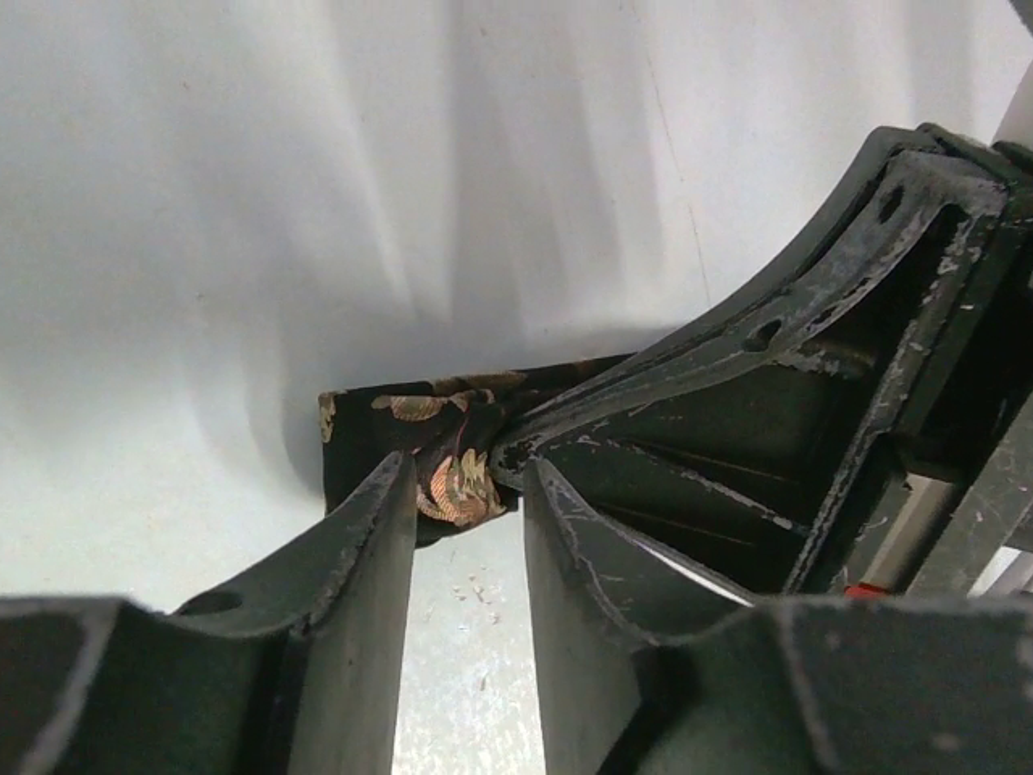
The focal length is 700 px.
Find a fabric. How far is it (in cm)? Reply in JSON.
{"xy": [438, 418], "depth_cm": 18.0}
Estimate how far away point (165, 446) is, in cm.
15.3
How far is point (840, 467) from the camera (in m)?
0.139
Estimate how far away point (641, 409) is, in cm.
16.3
